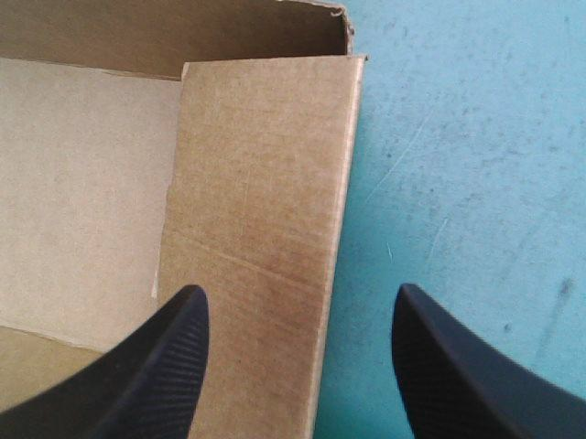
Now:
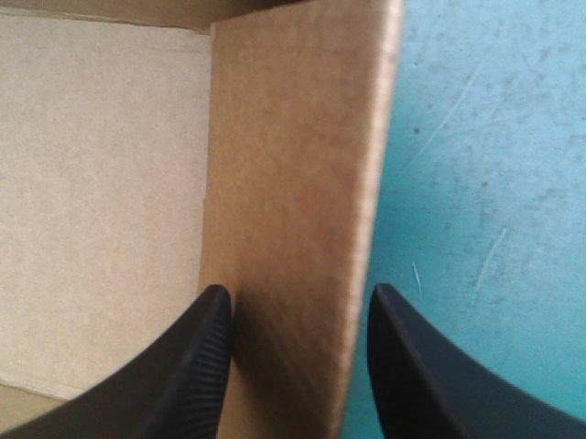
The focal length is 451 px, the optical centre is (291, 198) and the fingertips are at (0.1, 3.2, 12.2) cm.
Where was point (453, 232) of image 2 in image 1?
[413, 222]
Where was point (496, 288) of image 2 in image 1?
[441, 260]
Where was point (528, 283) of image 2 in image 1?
[462, 256]
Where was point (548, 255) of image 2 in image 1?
[474, 237]
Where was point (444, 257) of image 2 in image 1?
[407, 239]
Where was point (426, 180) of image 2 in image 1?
[395, 187]
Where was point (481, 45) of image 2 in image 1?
[427, 105]
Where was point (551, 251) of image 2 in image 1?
[475, 234]
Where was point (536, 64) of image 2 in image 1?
[460, 117]
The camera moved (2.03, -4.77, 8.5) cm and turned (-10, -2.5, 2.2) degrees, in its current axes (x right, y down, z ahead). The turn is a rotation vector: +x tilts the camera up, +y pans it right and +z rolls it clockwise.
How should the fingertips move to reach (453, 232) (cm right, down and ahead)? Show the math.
Same point in image 1: (413, 222)
Lens distortion: small
Corrected for the turn = (413, 222) rotated by (10, 2.5, -2.2) degrees = (435, 138)
Shift in y = 138 - 232 = -94 px
Pixels from centre = 138 - 198 = -60 px
Depth = (focal length * move down - pixels from centre * move ahead) / shift = (451 * (-4.77) - (-60) * 8.5) / (-94) = (-2151.27 - (-510)) / (-94) = -1641.27 / (-94) = 17.5 cm
Right of the camera = (x - centre x) * depth / focal length = (453 - 291) * 17.5 / 451 = 6.3 cm
Down from the camera = (y - centre y) * depth / focal length = (232 - 198) * 17.5 / 451 = 1.3 cm
From the fingertips = (right, down, depth) - fingertips = (6.3, 1.3, 17.5) - (0.1, 3.2, 12.2) = (6.2, -1.9, 5.3) cm
Between the fingers? no
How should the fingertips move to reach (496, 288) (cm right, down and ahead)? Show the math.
Same point in image 1: (441, 260)
Lens distortion: small
Corrected for the turn = (441, 260) rotated by (10, 2.5, -2.2) degrees = (463, 175)
Shift in y = 175 - 288 = -113 px
Pixels from centre = 175 - 198 = -23 px
Depth = (focal length * move down - pixels from centre * move ahead) / shift = (451 * (-4.77) - (-23) * 8.5) / (-113) = (-2151.27 - (-195.5)) / (-113) = -1955.77 / (-113) = 17.3 cm
Right of the camera = (x - centre x) * depth / focal length = (496 - 291) * 17.3 / 451 = 7.9 cm
Down from the camera = (y - centre y) * depth / focal length = (288 - 198) * 17.3 / 451 = 3.5 cm
From the fingertips = (right, down, depth) - fingertips = (7.9, 3.5, 17.3) - (0.1, 3.2, 12.2) = (7.8, 0.3, 5.1) cm
Between the fingers? no
